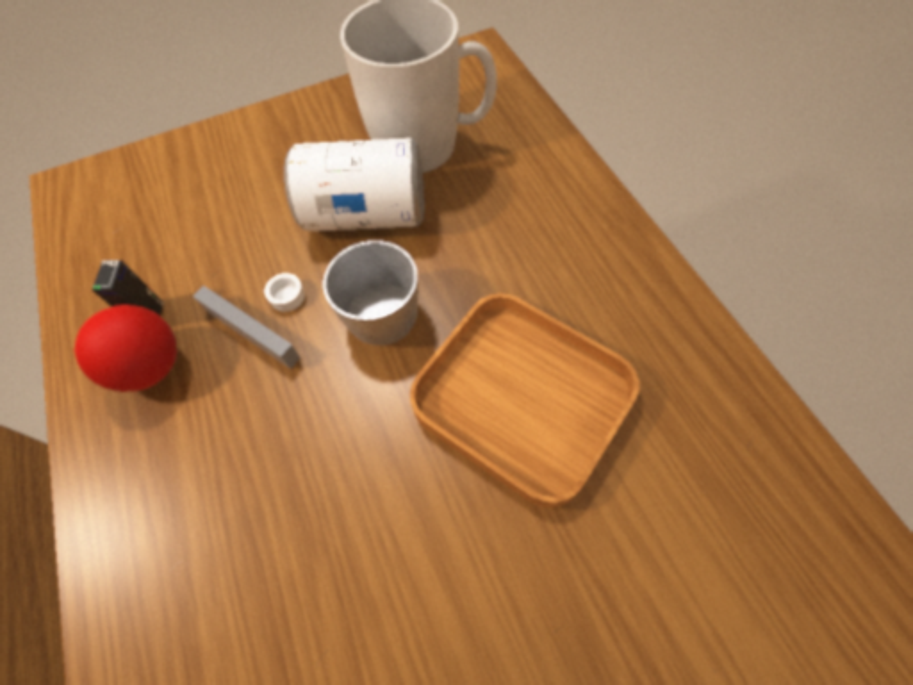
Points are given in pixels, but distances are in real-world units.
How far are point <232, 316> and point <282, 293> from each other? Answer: 4.9 cm
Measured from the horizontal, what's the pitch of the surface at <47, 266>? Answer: 0 deg
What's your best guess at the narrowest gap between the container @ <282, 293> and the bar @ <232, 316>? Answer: 2.3 cm
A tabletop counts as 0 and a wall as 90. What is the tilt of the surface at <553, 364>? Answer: 0 deg
